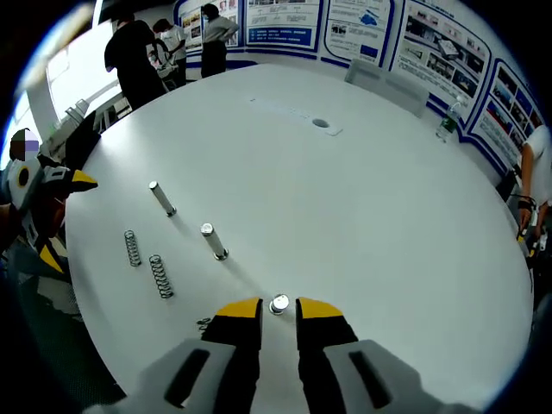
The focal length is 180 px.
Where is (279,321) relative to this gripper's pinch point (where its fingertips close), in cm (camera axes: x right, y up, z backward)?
(-0.4, -4.4, -3.2)

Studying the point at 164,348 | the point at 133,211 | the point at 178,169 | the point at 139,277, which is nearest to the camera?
the point at 164,348

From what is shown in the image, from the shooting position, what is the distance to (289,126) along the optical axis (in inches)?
13.93

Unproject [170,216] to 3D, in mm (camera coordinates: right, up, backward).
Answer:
(-147, -5, -216)

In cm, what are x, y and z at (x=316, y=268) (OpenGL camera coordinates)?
(4.0, -6.0, -19.0)

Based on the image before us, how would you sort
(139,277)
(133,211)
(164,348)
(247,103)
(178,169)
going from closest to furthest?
(164,348), (139,277), (133,211), (178,169), (247,103)

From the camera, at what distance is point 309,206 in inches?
9.34

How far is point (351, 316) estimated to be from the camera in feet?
0.53

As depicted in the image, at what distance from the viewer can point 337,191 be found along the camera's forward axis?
256 mm

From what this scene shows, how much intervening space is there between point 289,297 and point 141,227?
21.7 cm

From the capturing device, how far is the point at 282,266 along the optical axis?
0.19 metres

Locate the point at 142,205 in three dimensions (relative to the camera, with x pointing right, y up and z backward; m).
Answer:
(-0.209, 0.012, -0.223)

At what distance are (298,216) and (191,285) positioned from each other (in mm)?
152

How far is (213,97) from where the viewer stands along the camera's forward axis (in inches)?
17.94

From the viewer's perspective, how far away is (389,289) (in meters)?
0.18

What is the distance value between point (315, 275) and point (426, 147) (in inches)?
20.80

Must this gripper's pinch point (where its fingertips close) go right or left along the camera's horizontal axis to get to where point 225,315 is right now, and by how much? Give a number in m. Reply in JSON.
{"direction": "left", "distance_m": 0.033}

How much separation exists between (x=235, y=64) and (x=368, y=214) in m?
3.08

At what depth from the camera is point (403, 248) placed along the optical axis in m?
0.21

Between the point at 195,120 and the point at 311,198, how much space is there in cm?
34.4

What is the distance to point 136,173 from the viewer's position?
0.859 feet

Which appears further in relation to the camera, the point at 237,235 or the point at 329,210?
the point at 329,210

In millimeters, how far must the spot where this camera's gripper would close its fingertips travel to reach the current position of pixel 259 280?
60

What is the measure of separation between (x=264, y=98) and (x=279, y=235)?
42.6 cm

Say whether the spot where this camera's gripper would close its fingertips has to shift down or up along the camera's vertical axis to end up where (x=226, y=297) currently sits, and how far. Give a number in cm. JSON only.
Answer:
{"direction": "down", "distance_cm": 2.4}

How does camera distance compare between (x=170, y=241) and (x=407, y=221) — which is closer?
(x=170, y=241)
